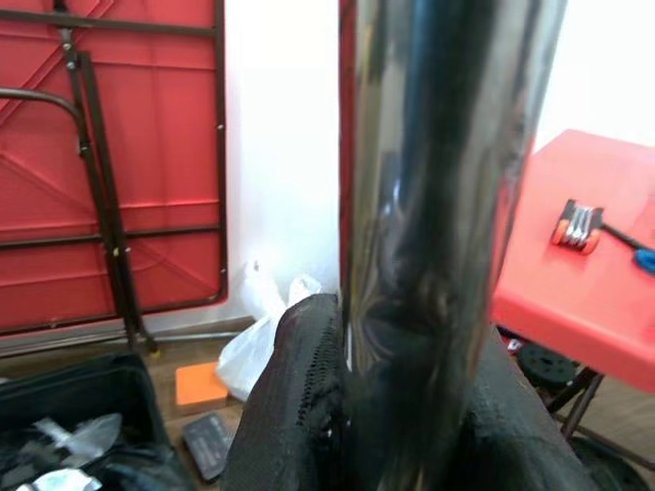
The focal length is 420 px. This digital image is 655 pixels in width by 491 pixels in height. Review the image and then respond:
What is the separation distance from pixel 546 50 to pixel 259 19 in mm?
936

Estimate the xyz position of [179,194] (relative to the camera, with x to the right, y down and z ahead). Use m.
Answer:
(-0.323, -0.099, 0.914)

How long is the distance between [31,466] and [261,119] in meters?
0.782

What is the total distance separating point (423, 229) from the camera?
61 millimetres

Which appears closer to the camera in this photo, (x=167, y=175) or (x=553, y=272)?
(x=553, y=272)

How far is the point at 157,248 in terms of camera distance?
0.951 m

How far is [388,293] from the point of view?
0.213 feet

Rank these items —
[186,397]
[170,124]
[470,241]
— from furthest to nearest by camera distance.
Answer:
1. [186,397]
2. [170,124]
3. [470,241]

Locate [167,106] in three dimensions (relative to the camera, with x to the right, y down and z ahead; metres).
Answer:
(-0.315, -0.264, 0.824)

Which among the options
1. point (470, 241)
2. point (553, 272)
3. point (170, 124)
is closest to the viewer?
point (470, 241)

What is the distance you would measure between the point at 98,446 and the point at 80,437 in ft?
0.143

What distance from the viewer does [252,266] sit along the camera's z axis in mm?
1114

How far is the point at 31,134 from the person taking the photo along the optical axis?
754 millimetres

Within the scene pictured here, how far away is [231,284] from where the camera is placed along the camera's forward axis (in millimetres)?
1161

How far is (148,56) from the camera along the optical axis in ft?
2.538

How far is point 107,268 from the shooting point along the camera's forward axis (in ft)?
2.873

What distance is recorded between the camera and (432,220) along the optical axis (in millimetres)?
60

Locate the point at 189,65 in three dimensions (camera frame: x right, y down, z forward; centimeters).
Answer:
(-26.5, -33.7, 80.5)

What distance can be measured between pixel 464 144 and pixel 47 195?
94.6cm

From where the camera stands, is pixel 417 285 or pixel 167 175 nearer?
pixel 417 285

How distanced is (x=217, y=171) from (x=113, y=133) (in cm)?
21.3

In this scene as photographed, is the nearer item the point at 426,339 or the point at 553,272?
the point at 426,339

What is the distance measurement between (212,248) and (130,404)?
378mm
